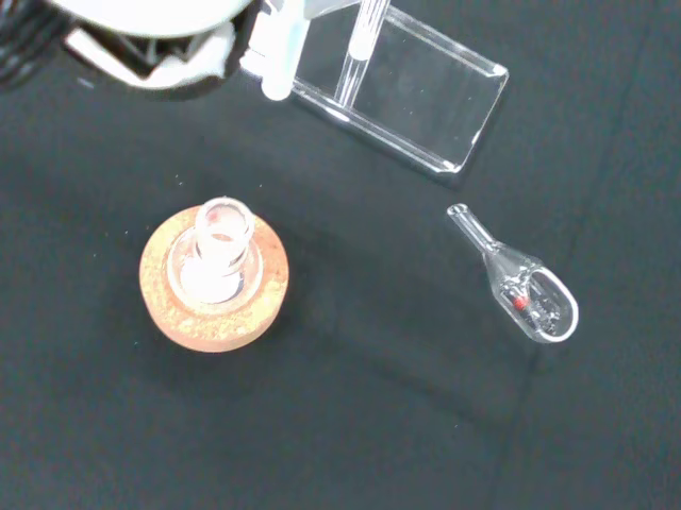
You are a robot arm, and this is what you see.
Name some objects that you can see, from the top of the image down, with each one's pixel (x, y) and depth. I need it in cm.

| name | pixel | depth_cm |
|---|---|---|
| clear plastic tray | [377, 70] | 45.3 |
| clear glass tube | [350, 72] | 44.8 |
| clear glass tube | [215, 265] | 32.5 |
| cork ring stand | [214, 276] | 33.6 |
| clear glass scoop | [532, 295] | 40.4 |

